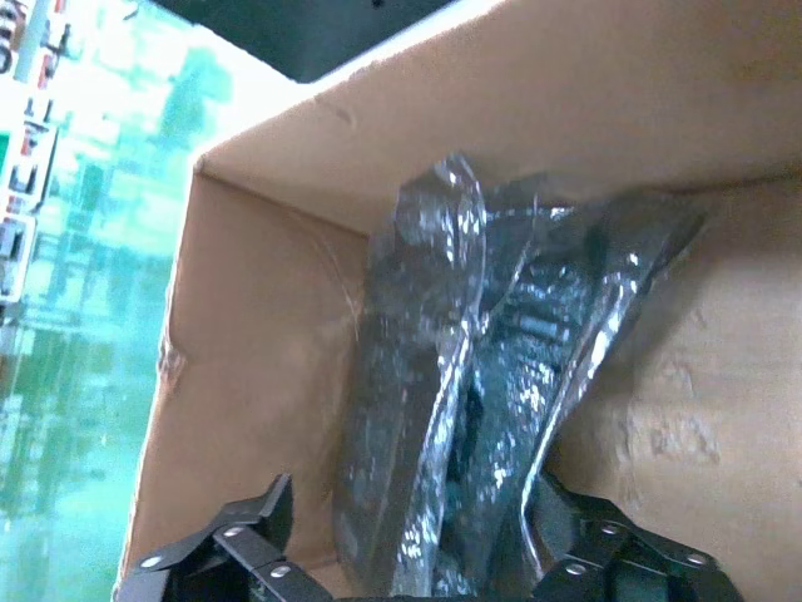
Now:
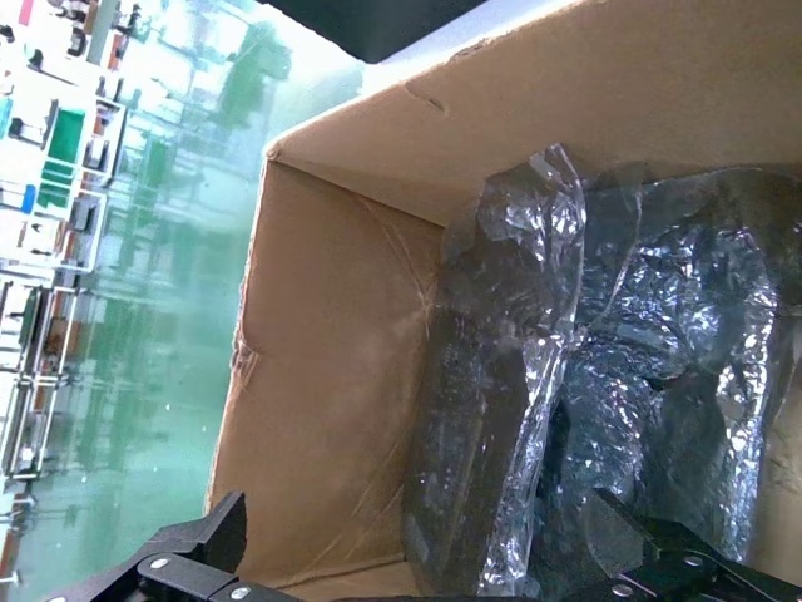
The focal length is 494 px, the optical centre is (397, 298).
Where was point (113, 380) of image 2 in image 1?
[42, 417]
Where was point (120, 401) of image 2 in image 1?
[50, 439]
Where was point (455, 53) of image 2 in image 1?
[358, 69]
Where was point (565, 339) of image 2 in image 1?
[472, 326]
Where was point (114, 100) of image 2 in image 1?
[44, 121]
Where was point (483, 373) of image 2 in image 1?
[403, 367]
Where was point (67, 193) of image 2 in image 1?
out of view
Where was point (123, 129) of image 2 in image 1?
[54, 151]
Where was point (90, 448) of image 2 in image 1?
[15, 492]
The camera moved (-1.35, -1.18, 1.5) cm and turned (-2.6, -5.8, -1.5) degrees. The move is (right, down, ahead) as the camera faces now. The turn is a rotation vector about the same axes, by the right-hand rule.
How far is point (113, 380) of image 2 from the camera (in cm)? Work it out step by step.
Same point in image 1: (42, 417)
Lens distortion: small
Without the rotation = (42, 417) rotated by (2.6, 5.8, 1.5) degrees = (113, 379)
Shift in y = 379 - 380 = -1 px, too small to triangulate
Depth: about 413.4 cm
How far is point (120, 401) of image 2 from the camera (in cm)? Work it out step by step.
Same point in image 1: (50, 439)
Lens distortion: small
Without the rotation = (50, 439) rotated by (2.6, 5.8, 1.5) degrees = (120, 399)
Shift in y = 399 - 401 = -2 px, too small to triangulate
Depth: about 387.0 cm
